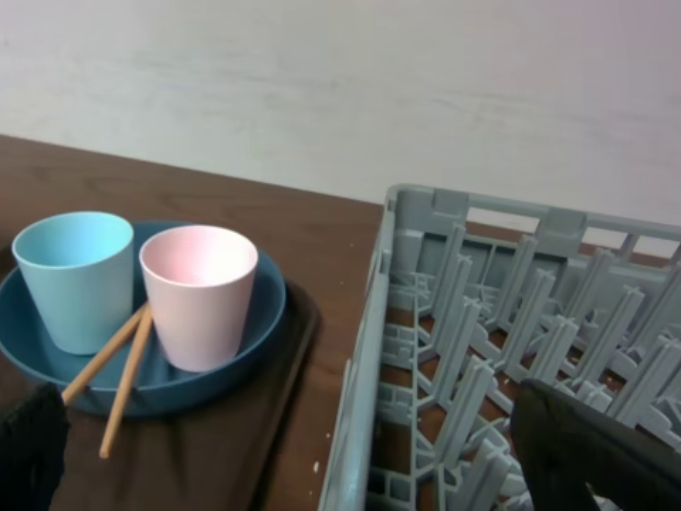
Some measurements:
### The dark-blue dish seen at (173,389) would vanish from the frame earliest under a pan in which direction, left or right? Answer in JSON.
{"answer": "right"}

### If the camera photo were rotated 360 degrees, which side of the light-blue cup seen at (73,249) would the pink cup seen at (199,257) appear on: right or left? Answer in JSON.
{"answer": "right"}

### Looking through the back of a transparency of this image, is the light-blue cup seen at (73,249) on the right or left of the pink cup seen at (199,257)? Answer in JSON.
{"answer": "right"}

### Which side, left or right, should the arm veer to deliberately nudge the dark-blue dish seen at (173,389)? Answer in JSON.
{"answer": "left"}

